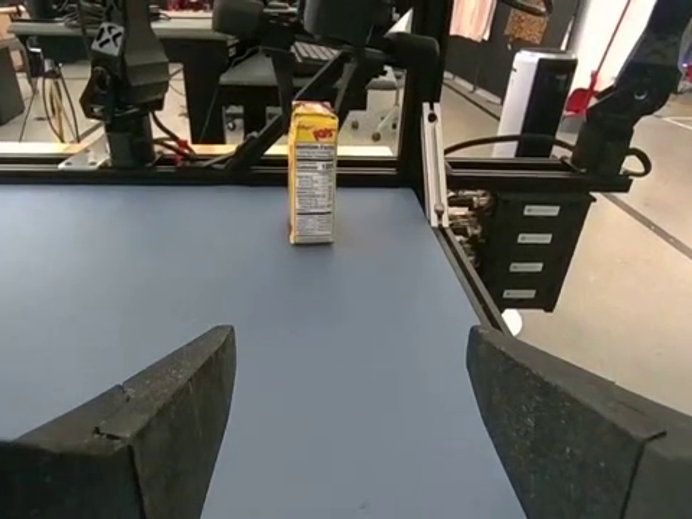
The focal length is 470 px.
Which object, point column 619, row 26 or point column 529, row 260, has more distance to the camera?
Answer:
Point column 619, row 26
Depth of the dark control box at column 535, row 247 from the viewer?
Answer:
0.635m
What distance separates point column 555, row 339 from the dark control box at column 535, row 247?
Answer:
1.125m
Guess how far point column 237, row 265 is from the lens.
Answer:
0.414m
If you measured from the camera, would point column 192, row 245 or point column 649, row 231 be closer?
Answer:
Point column 192, row 245
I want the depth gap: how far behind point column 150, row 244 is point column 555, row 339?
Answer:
1.186m
